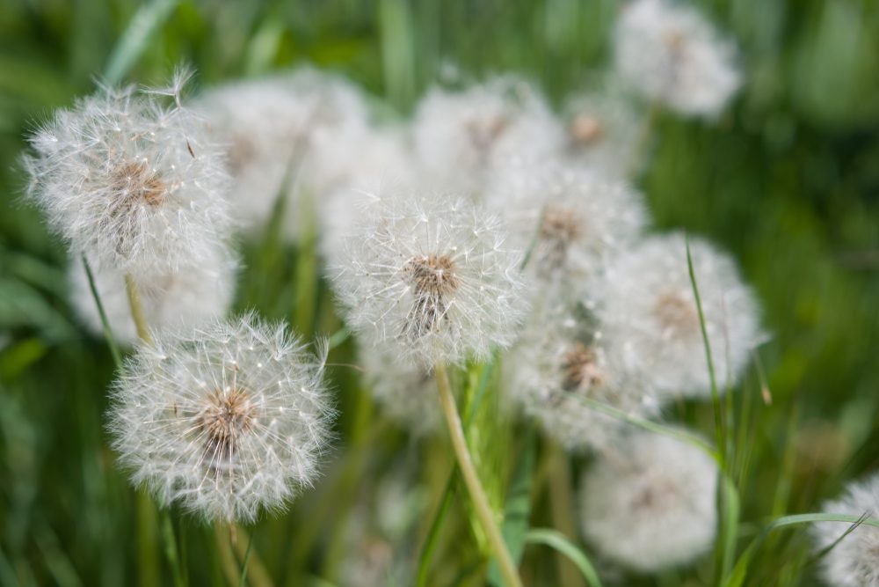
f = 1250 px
Input: Report the point-to-point distance between the brown seed center located at (429,291) and the dandelion stem located at (137,310). (in inches) Digits only.
Output: 2.4
Input: distance camera the dandelion seed located at (222,418)
(in inches) Digits only.
Output: 10.0
Input: Need depth of the brown seed center located at (429,291) from the camera. (in inches) Digits only.
Output: 10.0
Input: Guess how far the surface at (430,267) is from the lens. (in inches) Digits only.
Output: 10.1
Input: Can you tell how far the surface at (435,224) is from the camera, in inches? Digits only.
Output: 10.2
Input: what's the real distance the surface at (430,267) to the dandelion seed located at (222,418)
(in inches) Digits only.
Output: 2.0
